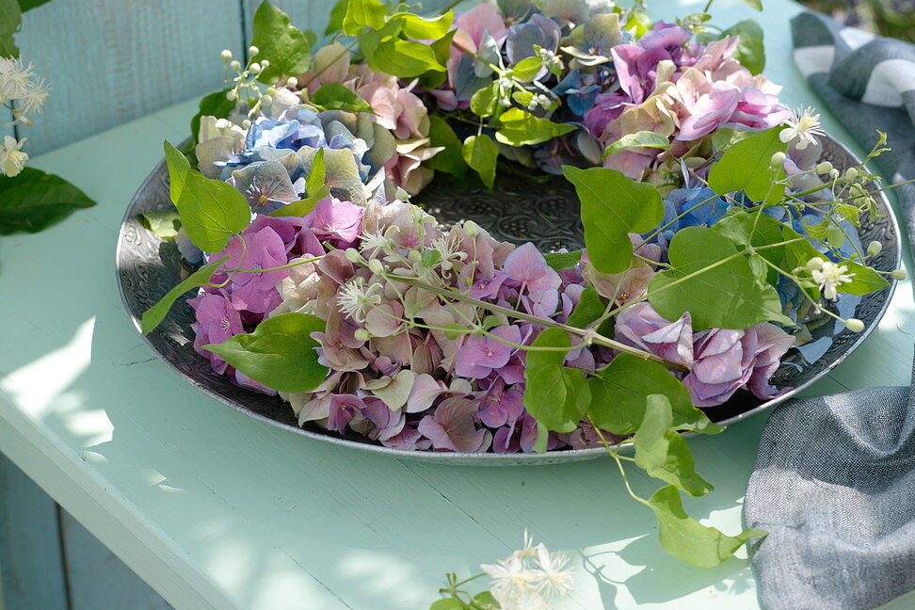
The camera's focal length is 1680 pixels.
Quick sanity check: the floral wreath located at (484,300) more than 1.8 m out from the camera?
no
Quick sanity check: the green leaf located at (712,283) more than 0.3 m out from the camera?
yes
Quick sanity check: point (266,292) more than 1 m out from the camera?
no
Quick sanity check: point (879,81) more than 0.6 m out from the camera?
yes
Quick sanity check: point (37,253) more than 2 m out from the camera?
no
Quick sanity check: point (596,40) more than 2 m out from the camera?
no
